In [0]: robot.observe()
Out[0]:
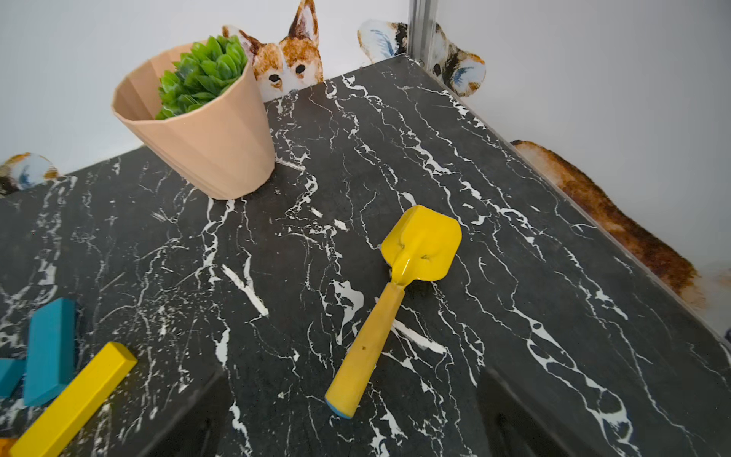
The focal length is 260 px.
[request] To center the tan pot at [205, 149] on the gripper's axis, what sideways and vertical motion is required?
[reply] Left by 14.8cm / up by 4.3cm.
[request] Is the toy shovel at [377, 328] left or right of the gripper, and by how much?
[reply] Right by 1.7cm.
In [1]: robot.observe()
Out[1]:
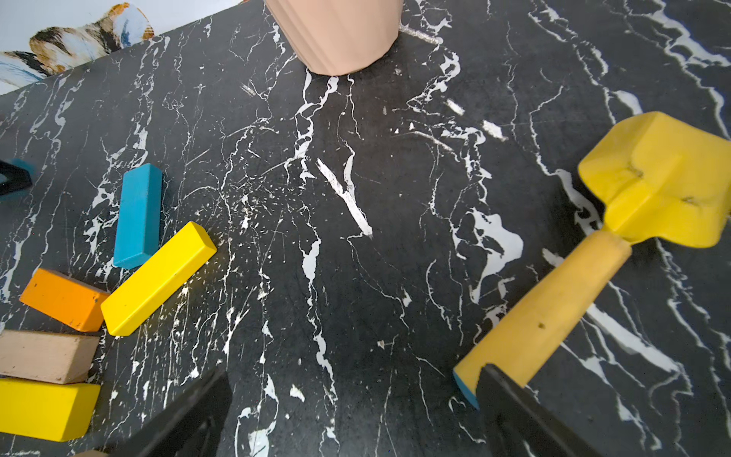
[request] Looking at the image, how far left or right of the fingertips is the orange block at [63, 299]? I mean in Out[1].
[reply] Left by 24.1cm.
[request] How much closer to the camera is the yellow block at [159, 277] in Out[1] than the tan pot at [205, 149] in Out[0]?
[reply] 5.7cm.
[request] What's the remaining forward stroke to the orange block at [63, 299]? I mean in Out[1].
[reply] 9.9cm.
